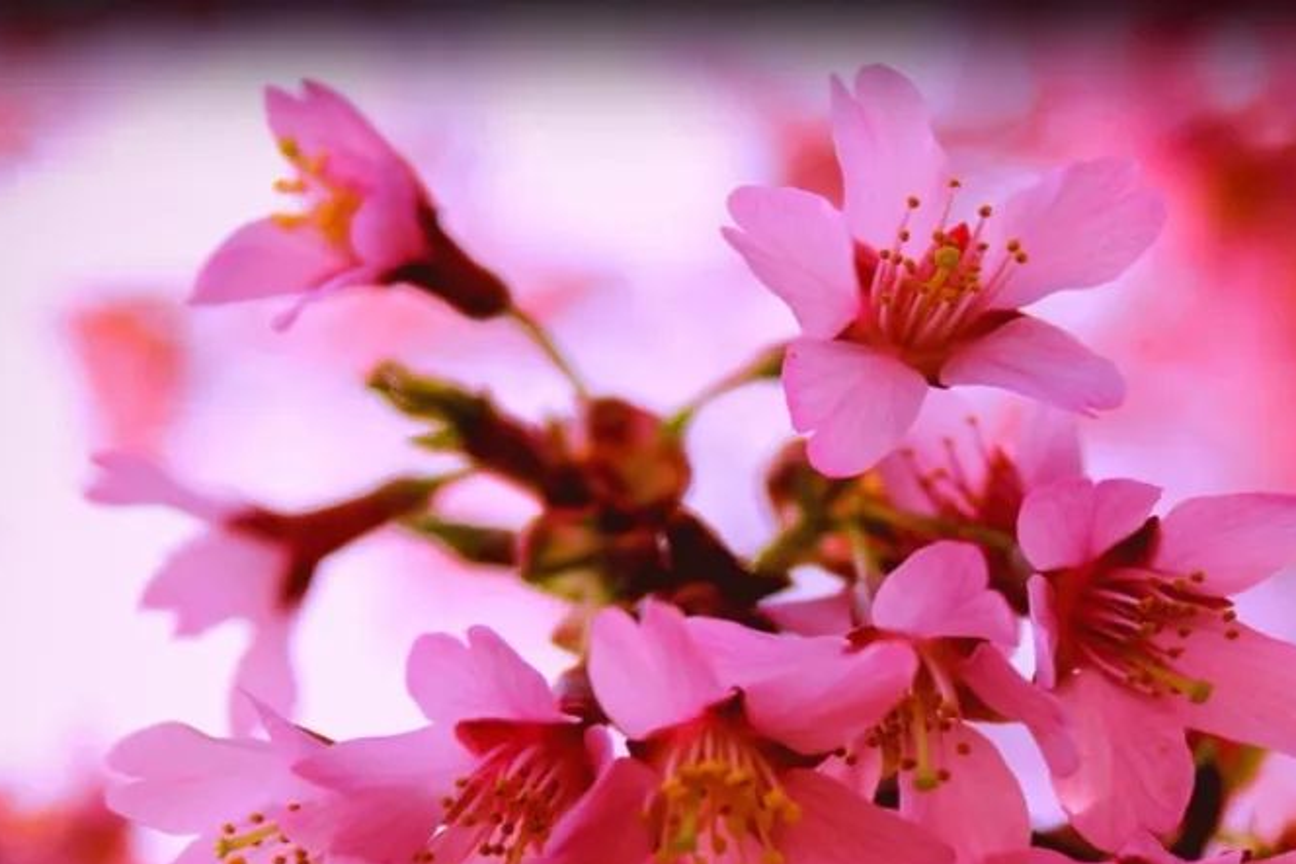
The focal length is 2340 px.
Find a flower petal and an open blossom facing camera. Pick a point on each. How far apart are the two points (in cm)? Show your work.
Flower petal: at (1244, 535), depth: about 14.1 cm
Open blossom facing camera: at (928, 277), depth: about 14.1 cm
Difference across the image: about 2.5 cm
Depth difference = 14.1 - 14.1 = 0.0 cm
Distance = sqrt(difference across the image^2 + depth difference^2) = sqrt(2.5^2 + 0.0^2) = 2.5 cm
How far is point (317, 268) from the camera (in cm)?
15.5
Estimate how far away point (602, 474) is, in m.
0.154
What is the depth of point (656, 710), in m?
0.132
